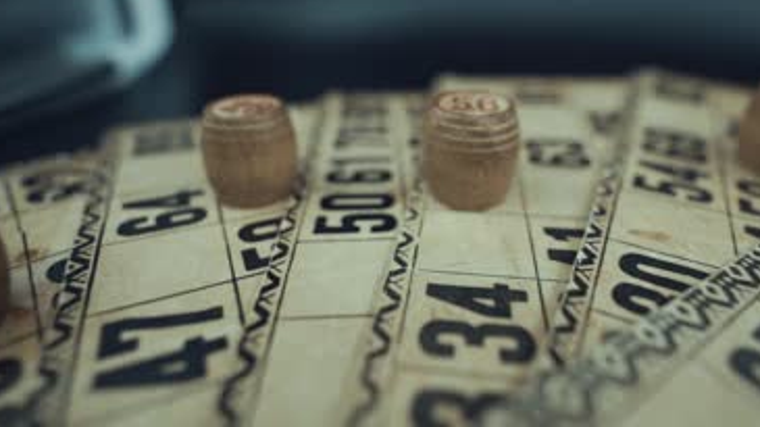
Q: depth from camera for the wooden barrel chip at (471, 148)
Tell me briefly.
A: In camera coordinates, the wooden barrel chip at (471, 148) has a depth of 140 mm.
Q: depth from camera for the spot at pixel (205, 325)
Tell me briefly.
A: In camera coordinates, the spot at pixel (205, 325) has a depth of 121 mm.
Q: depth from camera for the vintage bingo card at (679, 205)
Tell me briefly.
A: In camera coordinates, the vintage bingo card at (679, 205) has a depth of 152 mm.
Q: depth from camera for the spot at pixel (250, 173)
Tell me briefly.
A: In camera coordinates, the spot at pixel (250, 173) has a depth of 143 mm.
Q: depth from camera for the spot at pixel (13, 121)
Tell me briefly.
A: In camera coordinates, the spot at pixel (13, 121) has a depth of 184 mm.
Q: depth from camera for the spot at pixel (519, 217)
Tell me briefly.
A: In camera coordinates, the spot at pixel (519, 217) has a depth of 147 mm.
